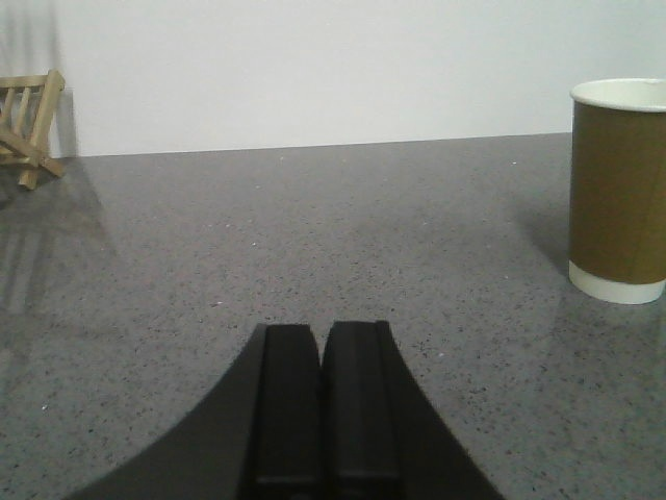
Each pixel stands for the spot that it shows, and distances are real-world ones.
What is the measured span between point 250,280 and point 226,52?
0.410 metres

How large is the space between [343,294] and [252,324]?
69mm

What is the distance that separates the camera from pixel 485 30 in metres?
0.653

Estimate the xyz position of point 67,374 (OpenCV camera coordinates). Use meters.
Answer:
(-0.151, 0.088, 0.309)

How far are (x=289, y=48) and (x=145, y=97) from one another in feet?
0.713

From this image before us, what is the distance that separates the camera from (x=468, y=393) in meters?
0.271

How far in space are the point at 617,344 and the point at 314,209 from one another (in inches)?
11.65

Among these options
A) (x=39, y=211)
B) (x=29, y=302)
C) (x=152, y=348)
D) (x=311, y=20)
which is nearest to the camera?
(x=152, y=348)

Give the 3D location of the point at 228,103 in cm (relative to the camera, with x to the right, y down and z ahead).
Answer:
(-12.7, -17.4, 72.1)

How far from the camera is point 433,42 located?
66.5 cm

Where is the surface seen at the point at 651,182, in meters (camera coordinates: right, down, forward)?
(0.191, -0.026, 0.295)

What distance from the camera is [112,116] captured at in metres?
0.741

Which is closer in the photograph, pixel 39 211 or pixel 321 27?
pixel 39 211

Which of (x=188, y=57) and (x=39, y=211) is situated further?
(x=188, y=57)

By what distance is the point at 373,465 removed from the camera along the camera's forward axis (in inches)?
2.86

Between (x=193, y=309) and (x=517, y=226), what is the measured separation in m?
0.283

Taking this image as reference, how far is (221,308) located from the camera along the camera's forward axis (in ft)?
1.187

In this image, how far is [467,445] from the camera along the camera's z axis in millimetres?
242

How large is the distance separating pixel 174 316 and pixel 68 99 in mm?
515

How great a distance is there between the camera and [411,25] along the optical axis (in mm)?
658

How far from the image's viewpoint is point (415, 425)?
0.080m

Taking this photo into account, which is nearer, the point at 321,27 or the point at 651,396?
the point at 651,396

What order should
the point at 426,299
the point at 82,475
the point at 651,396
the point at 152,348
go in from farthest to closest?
the point at 426,299, the point at 152,348, the point at 651,396, the point at 82,475
